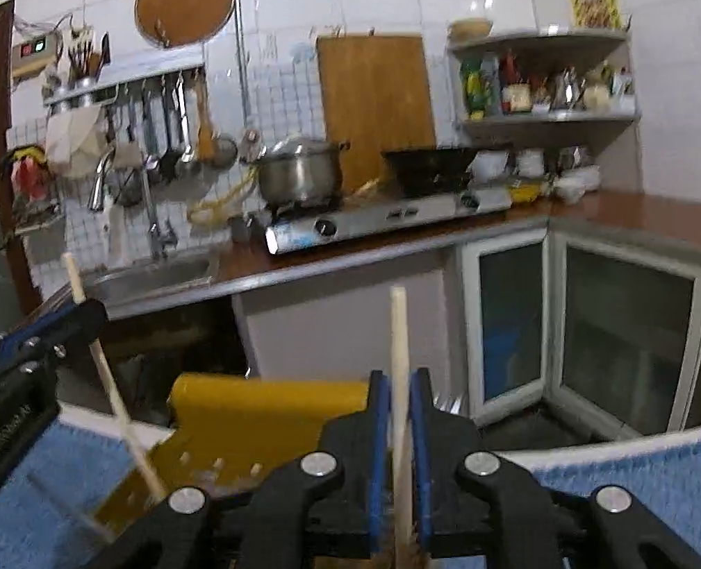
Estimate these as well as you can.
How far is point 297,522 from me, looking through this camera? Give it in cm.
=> 6.6 cm.
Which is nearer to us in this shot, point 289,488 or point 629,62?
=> Point 289,488.
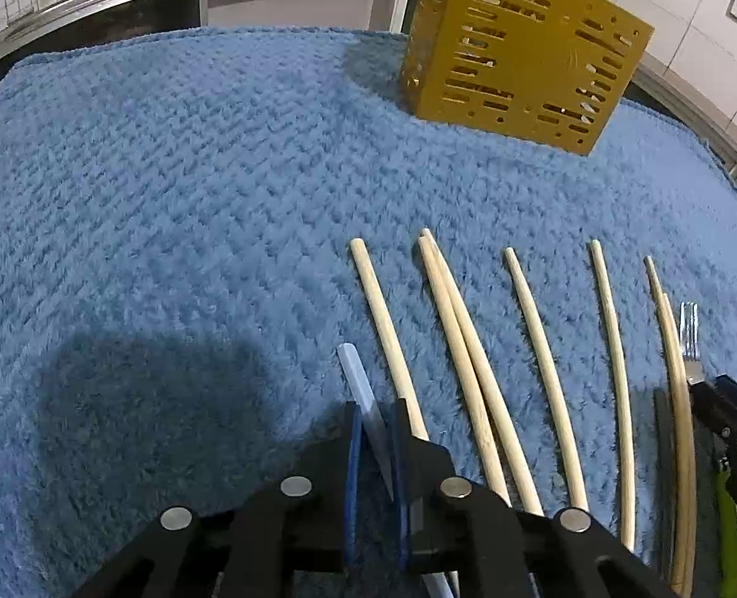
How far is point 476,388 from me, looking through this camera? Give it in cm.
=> 13.2 cm.
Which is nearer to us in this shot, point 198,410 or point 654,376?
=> Point 198,410.
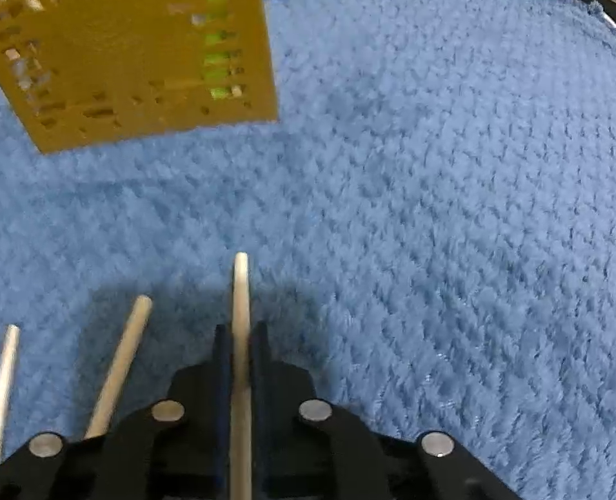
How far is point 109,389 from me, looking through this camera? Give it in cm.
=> 12.4 cm.
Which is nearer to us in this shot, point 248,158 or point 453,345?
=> Point 453,345.
